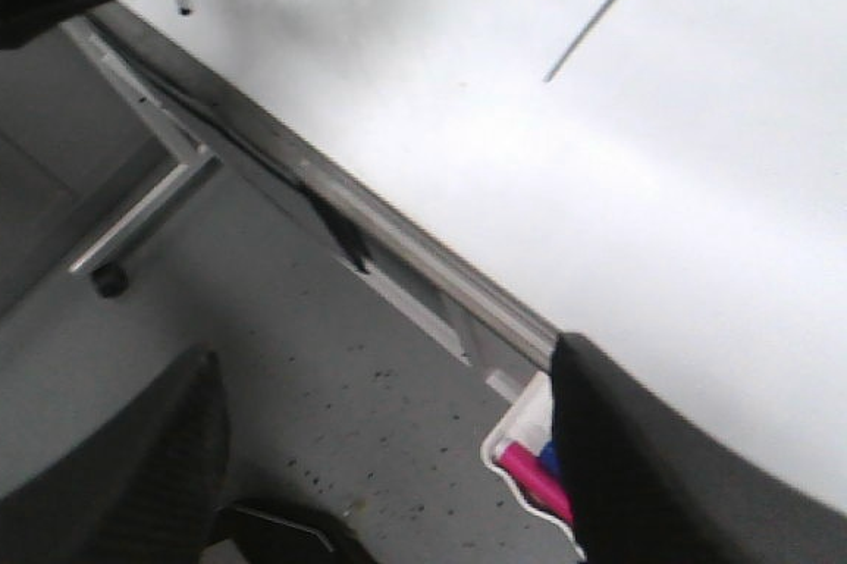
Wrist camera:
Seen from the wrist camera, the marker located at column 513, row 457 is offset from the fingertips by 78 mm to the right.
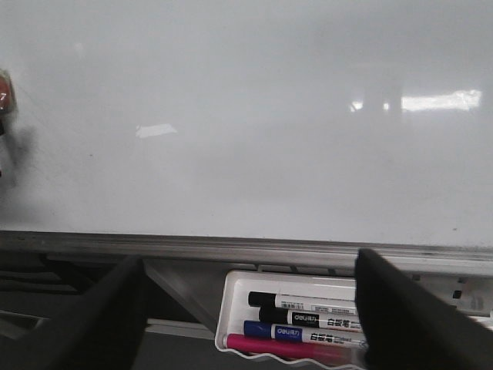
Seen from the wrist camera, the marker located at column 257, row 298 is offset from the fingertips by 12 mm to the right.
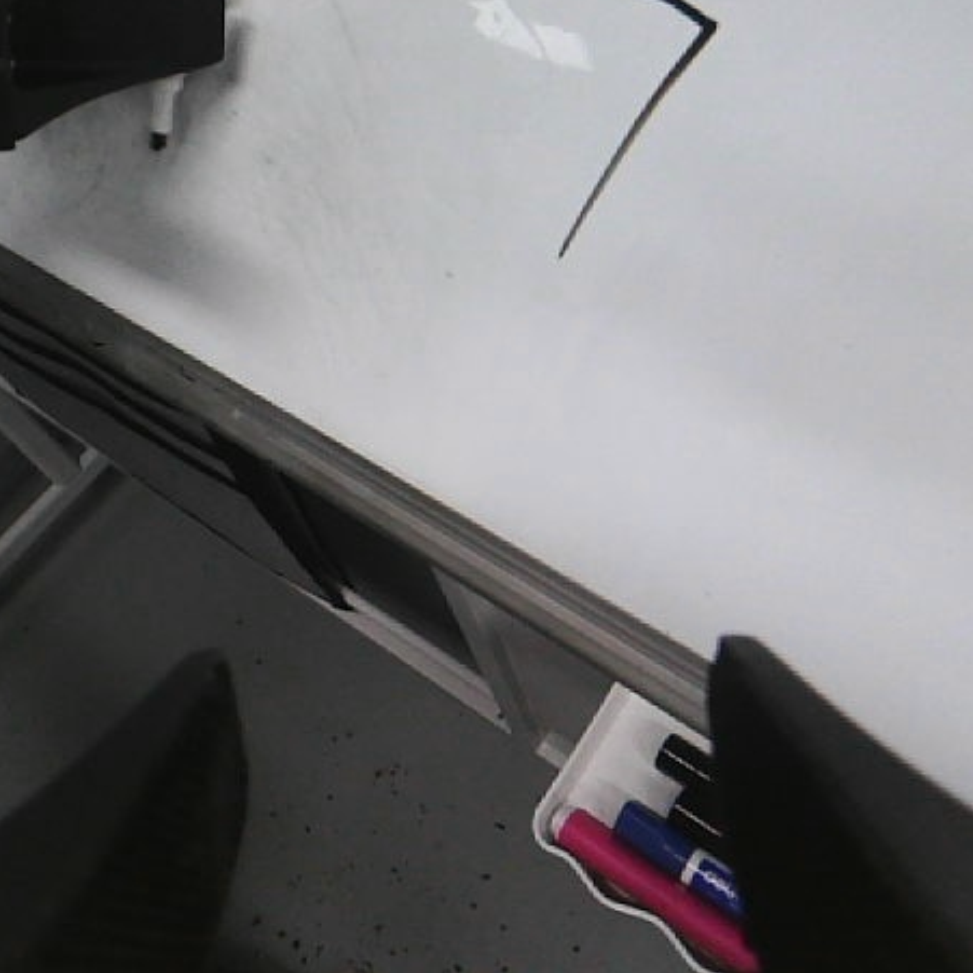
Seen from the wrist camera, the marker located at column 697, row 868 is offset from the fingertips by 90 mm to the right.
